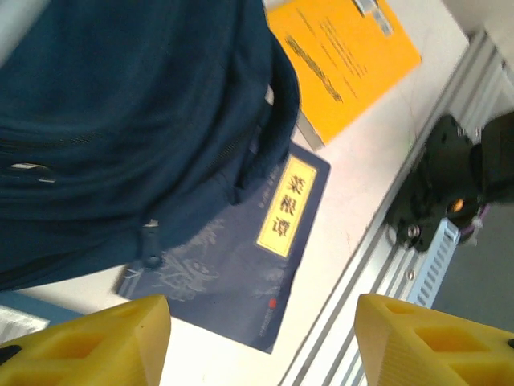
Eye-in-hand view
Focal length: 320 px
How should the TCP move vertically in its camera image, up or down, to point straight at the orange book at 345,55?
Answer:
up
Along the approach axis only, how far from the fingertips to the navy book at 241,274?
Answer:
13.9 cm
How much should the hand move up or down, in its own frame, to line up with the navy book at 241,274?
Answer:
down by 10.4 cm
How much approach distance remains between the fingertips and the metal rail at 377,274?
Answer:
20.3 cm
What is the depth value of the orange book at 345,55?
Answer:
34.8 cm
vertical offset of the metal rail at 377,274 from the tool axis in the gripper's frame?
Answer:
down by 15.8 cm
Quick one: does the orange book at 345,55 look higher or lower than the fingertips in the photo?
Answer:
higher
